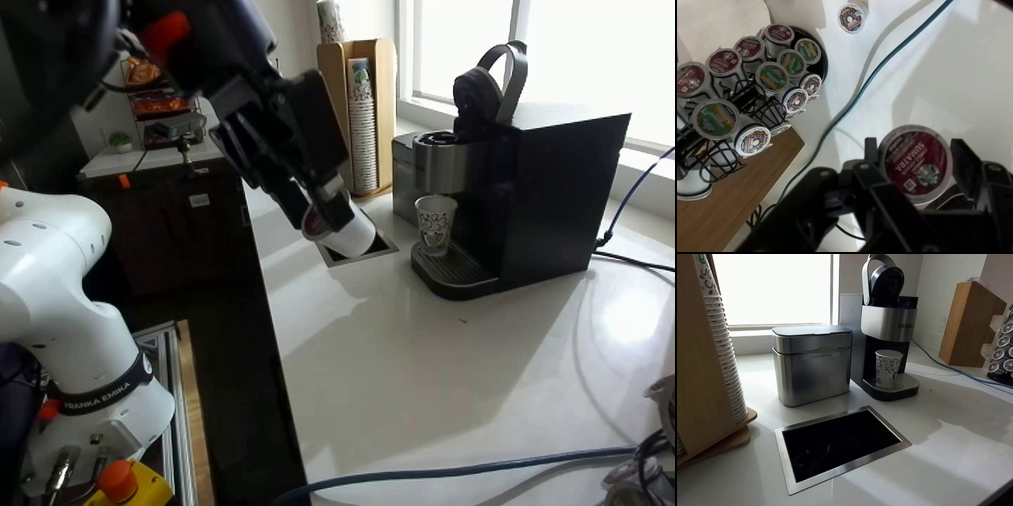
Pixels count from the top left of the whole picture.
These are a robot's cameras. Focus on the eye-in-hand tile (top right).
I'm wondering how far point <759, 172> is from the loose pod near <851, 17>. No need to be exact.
roughly 36 cm
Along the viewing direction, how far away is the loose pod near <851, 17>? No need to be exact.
roughly 43 cm
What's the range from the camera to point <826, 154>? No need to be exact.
roughly 70 cm
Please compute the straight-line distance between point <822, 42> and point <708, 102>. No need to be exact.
roughly 27 cm
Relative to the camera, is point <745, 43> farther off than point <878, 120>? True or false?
false
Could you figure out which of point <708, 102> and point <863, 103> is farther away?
point <863, 103>
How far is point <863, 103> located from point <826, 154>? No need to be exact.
roughly 20 cm
